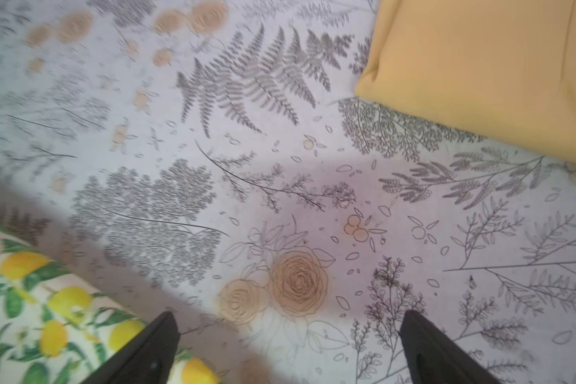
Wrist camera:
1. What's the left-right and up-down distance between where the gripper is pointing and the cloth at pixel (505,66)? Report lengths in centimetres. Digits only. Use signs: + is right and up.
(+13.6, +9.0)
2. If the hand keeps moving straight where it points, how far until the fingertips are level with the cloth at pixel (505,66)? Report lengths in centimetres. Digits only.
10.5
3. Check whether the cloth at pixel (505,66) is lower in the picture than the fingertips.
no
